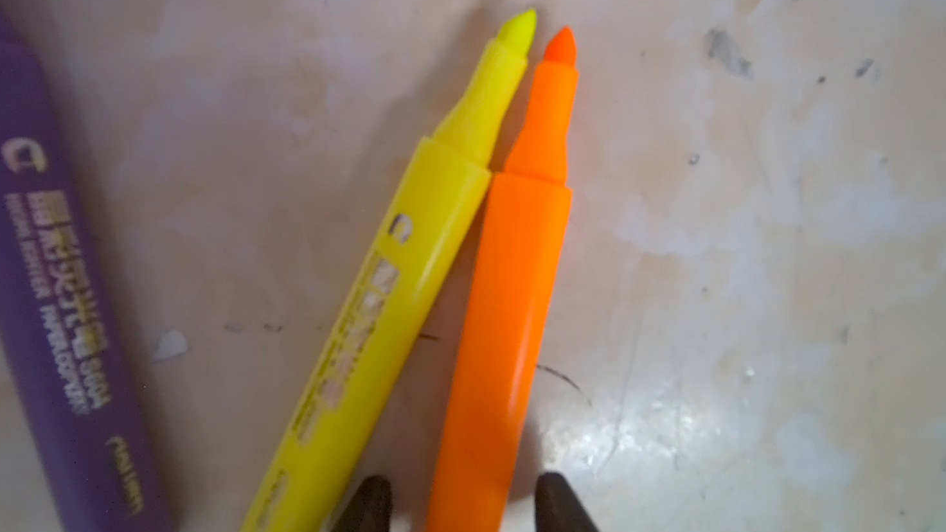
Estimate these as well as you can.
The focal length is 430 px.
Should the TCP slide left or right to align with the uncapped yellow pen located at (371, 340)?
Left.
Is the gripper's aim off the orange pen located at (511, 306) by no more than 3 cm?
No
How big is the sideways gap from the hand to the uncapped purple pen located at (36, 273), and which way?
Looks like 7.1 cm to the left.
